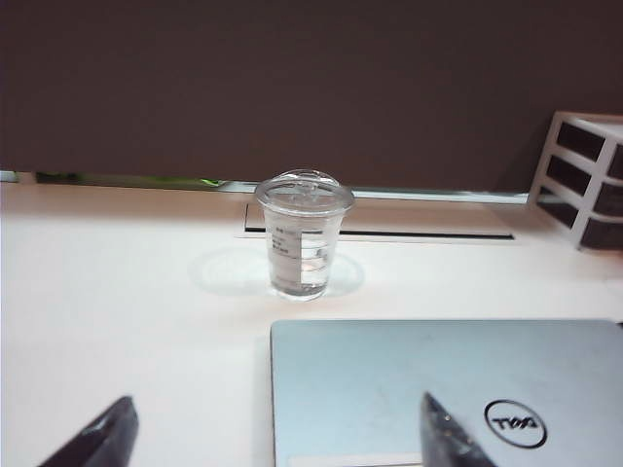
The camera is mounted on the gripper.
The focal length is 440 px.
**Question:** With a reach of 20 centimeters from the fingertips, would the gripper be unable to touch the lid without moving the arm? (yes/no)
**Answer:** Yes.

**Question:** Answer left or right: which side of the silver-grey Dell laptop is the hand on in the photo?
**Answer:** Left.

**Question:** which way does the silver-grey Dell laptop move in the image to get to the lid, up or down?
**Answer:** Up.

